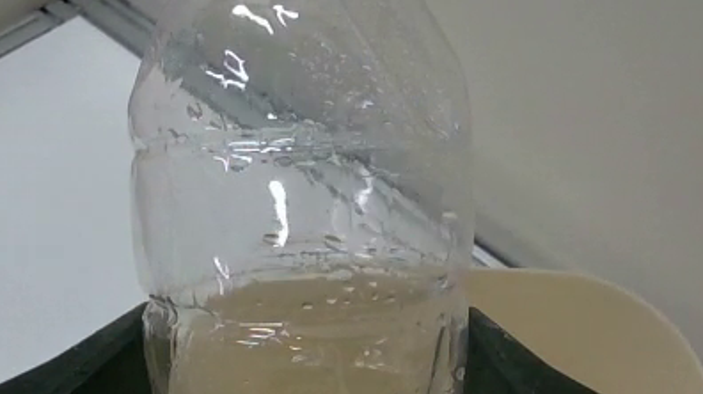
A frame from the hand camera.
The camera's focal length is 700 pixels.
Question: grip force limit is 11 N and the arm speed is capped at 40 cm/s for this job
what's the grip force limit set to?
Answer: 11 N

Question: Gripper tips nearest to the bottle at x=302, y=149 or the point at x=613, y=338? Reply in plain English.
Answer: The nearer one: the bottle.

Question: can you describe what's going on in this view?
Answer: a clear bottle with droplets or bumps on its surface fills the middle of the view, with dark gripper fingers on either side of its lower part. behind it there's a rounded tan object at the lower right, a pale surface on the left and a plain greyish background with a metallic-looking strip running across.

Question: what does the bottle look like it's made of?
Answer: clear plastic

